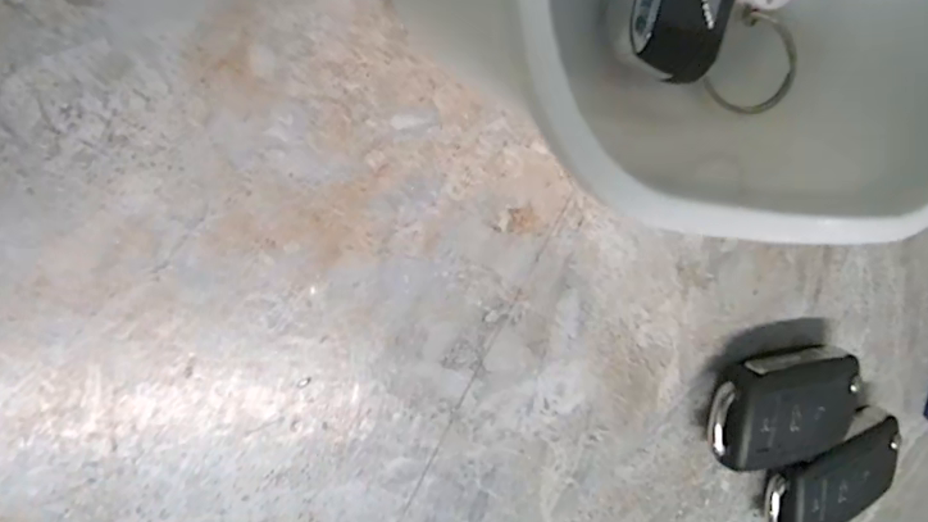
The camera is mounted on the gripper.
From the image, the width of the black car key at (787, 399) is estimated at 36 mm.
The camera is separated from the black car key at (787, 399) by 269 mm.
